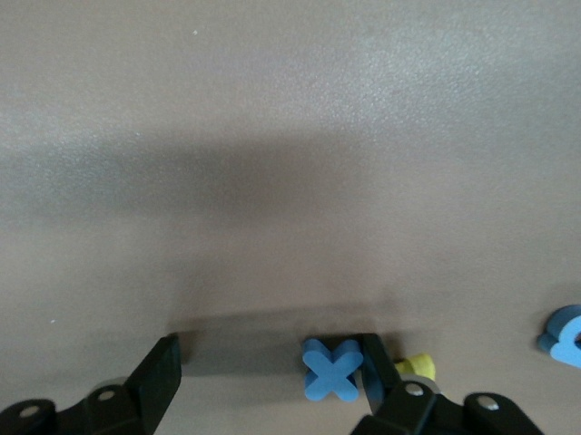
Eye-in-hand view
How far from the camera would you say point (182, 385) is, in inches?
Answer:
about 6.0in
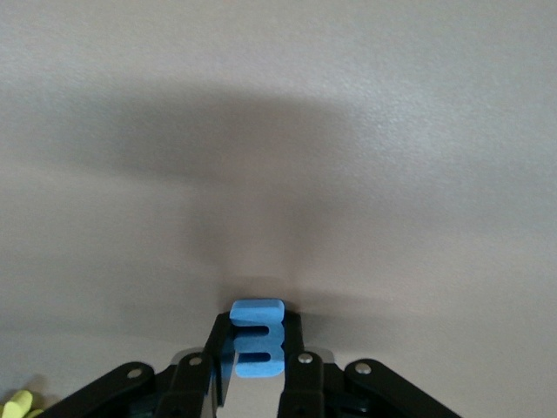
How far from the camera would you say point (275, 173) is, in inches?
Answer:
about 5.5in
